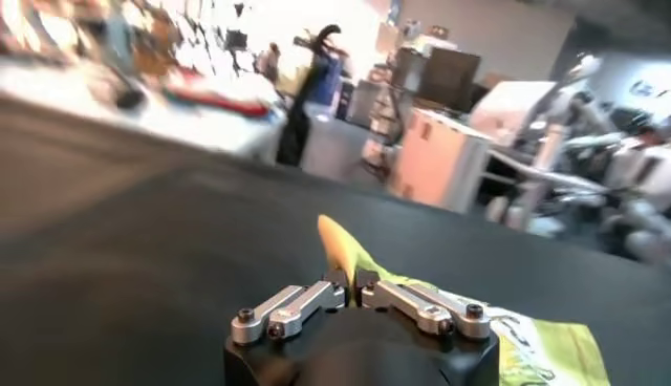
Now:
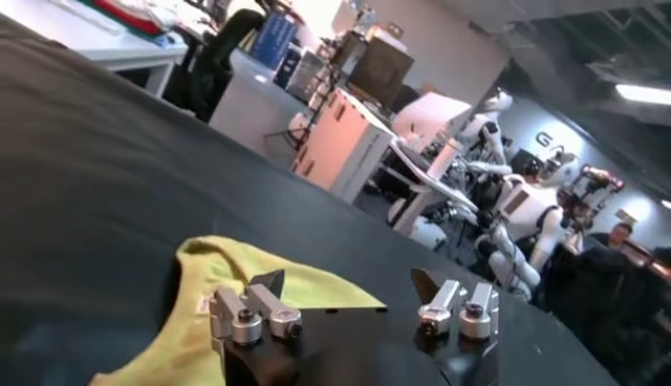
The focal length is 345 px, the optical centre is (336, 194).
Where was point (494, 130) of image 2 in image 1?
[588, 99]
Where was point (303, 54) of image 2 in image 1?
[356, 83]
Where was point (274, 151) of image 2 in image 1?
[356, 181]
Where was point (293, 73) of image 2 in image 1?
[350, 104]
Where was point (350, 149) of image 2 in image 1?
[451, 164]
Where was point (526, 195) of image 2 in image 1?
[658, 160]
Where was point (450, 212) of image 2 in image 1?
[564, 199]
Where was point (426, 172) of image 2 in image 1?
[533, 166]
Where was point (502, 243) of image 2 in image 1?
[645, 220]
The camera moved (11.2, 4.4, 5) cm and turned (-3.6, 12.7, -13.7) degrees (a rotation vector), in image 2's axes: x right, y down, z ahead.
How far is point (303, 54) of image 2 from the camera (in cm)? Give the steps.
Same point in image 1: (356, 83)
Lens distortion: small
With the camera's turn undone = (356, 83) rotated by (3.6, -12.7, 13.7) degrees = (309, 57)
Shift in x = 309 - 303 = 6 px, too small to triangulate
Estimated depth: about 633.1 cm
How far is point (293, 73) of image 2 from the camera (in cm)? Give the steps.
Same point in image 1: (350, 104)
Lens distortion: small
With the camera's turn undone = (350, 104) rotated by (3.6, -12.7, 13.7) degrees = (297, 76)
Shift in x = 297 - 293 = 4 px, too small to triangulate
Estimated depth: about 620.1 cm
